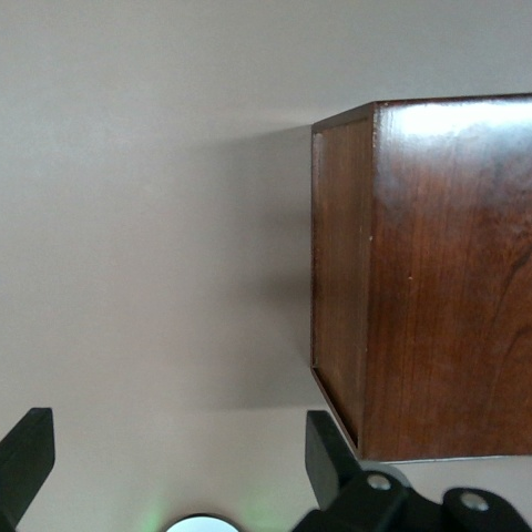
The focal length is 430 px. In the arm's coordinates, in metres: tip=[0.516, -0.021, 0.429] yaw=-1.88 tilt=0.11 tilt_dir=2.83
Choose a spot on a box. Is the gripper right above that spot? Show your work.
Box: pixel (447, 278)
Where the gripper would land: (198, 253)
Gap right in the image ≈ 0.228 m
Gap up in the image ≈ 0.007 m, after correcting for the viewing angle (in raw pixels, the point is below the landing spot)
Image right, in the arm's axes = (cos(yaw), sin(yaw)) = (cos(-1.88), sin(-1.88)) = (-0.304, -0.953)
Image up, in the arm's axes = (-sin(yaw), cos(yaw)) = (0.953, -0.304)
Move = gap right × image right + gap up × image up = 0.228 × (-0.304, -0.953) + 0.007 × (0.953, -0.304) = (-0.063, -0.219) m
Target = tip + move = (0.516, -0.021) + (-0.063, -0.219) = (0.453, -0.240) m
Length of the move = √((-0.063)² + (-0.219)²) = 0.228 m
Lined up (within 0.02 m)? 0.228 ≥ 0.02, so no
